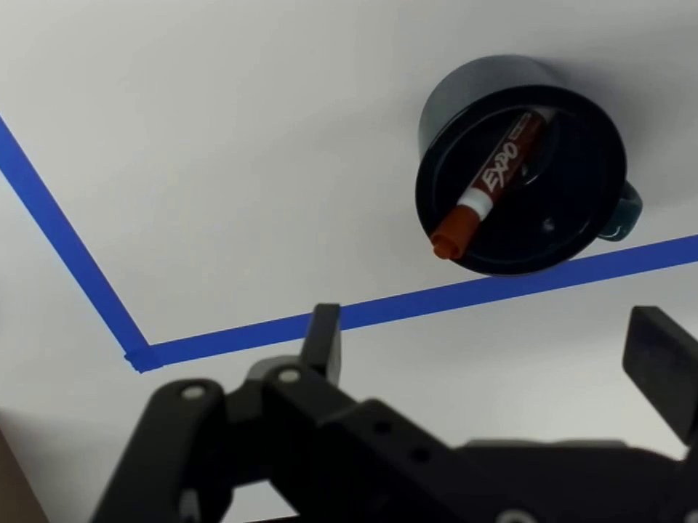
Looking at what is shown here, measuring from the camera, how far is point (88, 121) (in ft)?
1.17

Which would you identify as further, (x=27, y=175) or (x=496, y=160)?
(x=27, y=175)

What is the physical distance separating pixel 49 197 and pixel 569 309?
394 millimetres

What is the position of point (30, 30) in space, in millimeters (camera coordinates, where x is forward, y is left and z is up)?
(329, 188, 137)

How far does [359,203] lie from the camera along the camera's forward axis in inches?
14.79

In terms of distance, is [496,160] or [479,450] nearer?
[479,450]

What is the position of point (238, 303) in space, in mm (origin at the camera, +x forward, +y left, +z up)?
(431, 88, -34)

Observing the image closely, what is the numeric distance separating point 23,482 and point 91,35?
471 mm

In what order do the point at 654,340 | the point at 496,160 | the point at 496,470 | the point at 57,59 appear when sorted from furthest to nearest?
the point at 57,59, the point at 496,160, the point at 654,340, the point at 496,470

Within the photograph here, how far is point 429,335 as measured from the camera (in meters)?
0.44

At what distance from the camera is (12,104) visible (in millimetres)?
355

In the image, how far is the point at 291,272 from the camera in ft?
1.35

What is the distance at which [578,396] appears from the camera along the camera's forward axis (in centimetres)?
46.2

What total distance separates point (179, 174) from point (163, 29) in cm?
9.3

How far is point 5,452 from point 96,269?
0.849 ft

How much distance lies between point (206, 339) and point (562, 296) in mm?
291

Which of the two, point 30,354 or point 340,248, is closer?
point 340,248

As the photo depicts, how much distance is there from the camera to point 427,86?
0.33m

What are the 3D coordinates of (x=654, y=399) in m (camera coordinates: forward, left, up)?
(0.139, -0.082, -0.037)

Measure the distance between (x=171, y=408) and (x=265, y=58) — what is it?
0.27 meters

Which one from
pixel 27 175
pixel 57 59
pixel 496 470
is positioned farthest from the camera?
pixel 27 175

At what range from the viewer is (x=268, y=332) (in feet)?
1.46

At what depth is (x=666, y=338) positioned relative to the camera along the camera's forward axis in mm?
133
